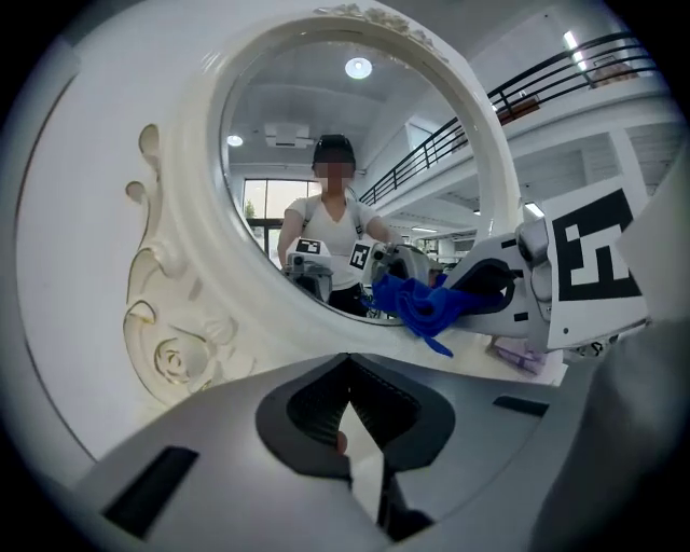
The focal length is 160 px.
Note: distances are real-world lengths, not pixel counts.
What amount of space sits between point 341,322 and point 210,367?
0.437 feet

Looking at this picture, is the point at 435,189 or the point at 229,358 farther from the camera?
the point at 435,189

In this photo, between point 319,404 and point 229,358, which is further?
point 229,358

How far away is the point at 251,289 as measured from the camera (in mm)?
120

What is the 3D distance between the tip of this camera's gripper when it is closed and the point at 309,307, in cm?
6.4

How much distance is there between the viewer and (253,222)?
5740mm

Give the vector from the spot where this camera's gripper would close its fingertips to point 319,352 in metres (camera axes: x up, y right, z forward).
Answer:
(-0.020, -0.033, 0.032)

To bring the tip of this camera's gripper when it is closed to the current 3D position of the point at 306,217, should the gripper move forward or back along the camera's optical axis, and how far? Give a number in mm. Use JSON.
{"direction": "forward", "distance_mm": 579}

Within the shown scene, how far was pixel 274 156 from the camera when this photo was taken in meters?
5.06

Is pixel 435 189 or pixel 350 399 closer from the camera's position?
pixel 350 399

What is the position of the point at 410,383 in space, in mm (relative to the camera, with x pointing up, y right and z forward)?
(-51, 29, 64)

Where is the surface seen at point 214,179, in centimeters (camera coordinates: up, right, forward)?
(7.5, -10.6, 9.8)

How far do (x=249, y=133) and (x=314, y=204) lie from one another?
19.370 feet

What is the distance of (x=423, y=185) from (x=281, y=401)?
4009 millimetres

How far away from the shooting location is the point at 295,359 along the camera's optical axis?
0.14m

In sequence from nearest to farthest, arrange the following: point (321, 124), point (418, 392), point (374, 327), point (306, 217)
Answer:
point (418, 392), point (374, 327), point (306, 217), point (321, 124)

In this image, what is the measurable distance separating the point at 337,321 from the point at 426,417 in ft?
0.41

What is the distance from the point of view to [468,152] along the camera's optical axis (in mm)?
1857

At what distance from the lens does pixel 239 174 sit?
16.589 ft

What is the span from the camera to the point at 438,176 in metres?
2.65

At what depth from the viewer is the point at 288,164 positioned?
17.821ft

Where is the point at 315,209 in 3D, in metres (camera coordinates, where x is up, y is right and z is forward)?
(0.287, -0.141, 0.698)

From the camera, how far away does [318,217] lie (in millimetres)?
695

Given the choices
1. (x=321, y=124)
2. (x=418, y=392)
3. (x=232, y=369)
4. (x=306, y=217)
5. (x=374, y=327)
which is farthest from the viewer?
(x=321, y=124)

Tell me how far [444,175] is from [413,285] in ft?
11.34

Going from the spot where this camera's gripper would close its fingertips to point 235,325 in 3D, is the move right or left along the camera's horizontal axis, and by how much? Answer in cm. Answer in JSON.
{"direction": "left", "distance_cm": 10.1}

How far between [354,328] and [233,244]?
137mm
